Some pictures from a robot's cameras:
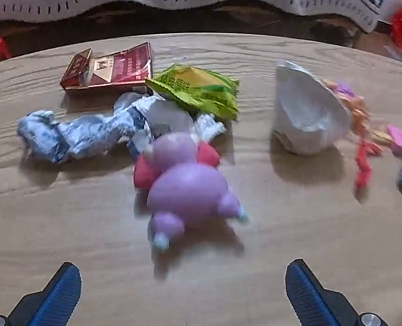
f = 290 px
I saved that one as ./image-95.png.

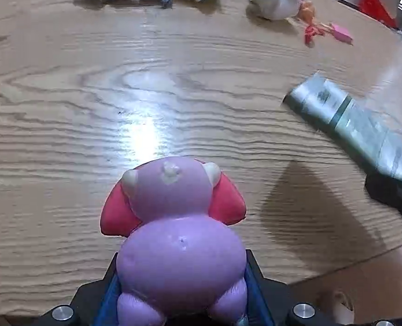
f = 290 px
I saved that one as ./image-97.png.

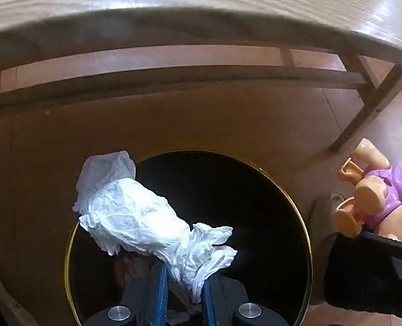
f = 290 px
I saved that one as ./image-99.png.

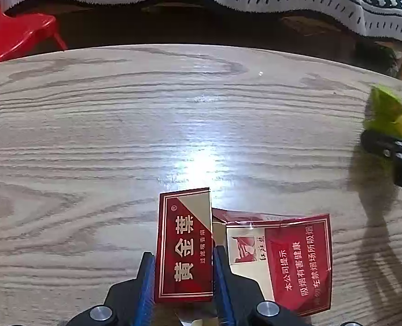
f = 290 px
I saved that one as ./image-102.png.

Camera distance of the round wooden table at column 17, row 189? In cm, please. 17.3 cm.
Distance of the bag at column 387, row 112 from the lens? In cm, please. 18.7 cm.
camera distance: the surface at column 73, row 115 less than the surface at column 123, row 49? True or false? True.
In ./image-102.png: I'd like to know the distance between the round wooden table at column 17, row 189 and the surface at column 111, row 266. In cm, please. 9.3 cm.
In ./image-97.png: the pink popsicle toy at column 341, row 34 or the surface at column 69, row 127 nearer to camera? The surface at column 69, row 127.
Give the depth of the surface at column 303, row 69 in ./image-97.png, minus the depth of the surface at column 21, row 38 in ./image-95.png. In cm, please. -46.7 cm.
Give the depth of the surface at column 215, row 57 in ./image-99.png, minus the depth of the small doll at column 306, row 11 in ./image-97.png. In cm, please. 29.8 cm.
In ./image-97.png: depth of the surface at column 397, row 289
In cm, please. 64.3 cm.
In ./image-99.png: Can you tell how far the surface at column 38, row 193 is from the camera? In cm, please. 45.3 cm.
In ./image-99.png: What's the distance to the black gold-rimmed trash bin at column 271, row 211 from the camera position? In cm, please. 30.6 cm.
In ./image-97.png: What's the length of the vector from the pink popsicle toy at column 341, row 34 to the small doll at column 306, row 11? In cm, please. 6.6 cm.
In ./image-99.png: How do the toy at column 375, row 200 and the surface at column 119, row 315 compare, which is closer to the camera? The surface at column 119, row 315.
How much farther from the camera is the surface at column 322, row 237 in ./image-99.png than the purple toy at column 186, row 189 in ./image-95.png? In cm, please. 33.7 cm.
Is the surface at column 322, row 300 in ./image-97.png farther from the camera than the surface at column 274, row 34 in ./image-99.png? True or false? True.
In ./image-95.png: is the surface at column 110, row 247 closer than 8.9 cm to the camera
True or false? False.
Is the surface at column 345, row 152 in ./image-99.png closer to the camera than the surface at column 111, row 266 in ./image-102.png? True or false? False.
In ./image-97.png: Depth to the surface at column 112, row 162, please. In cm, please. 17.1 cm.
